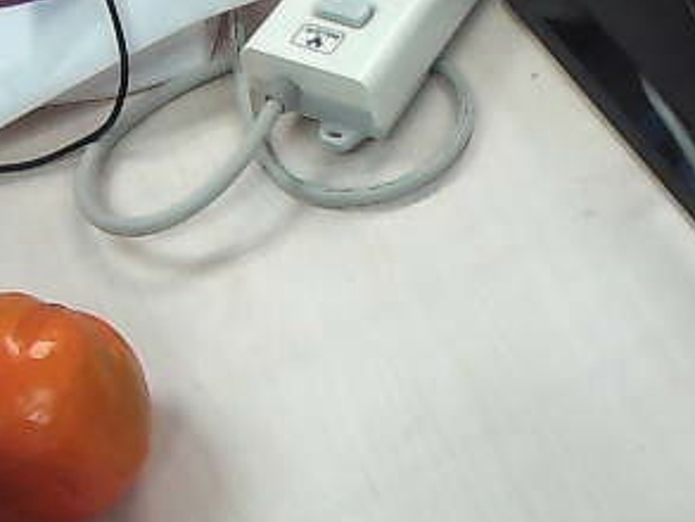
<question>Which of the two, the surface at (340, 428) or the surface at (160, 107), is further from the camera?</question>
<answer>The surface at (160, 107)</answer>
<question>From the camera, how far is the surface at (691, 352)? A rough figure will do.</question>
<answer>Around 36 centimeters</answer>
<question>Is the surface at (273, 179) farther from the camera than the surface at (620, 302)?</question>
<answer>Yes</answer>
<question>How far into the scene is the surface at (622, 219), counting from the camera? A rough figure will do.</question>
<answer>Around 40 centimeters</answer>
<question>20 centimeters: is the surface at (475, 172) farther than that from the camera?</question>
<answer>Yes</answer>
